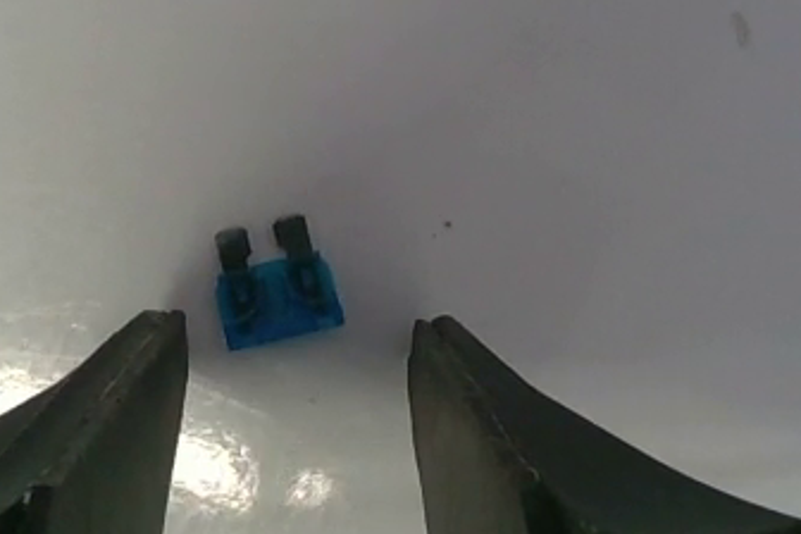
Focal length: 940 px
What's the camera's distance to the loose blue fuse seen at (272,292)?
14.5 cm.

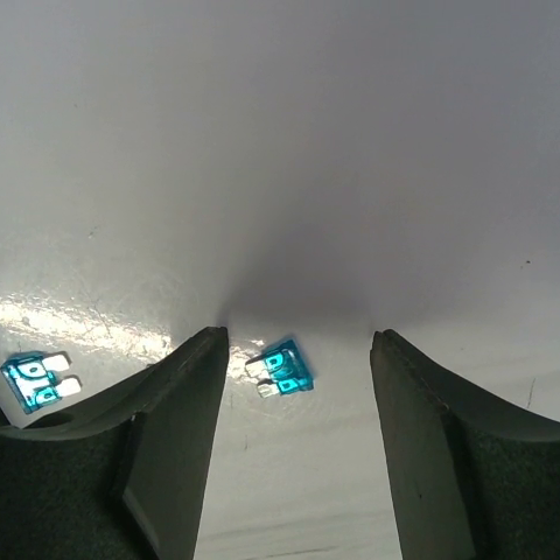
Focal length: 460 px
What's the camera's distance to the loose blue fuse seen at (281,368)?
15.5 cm.

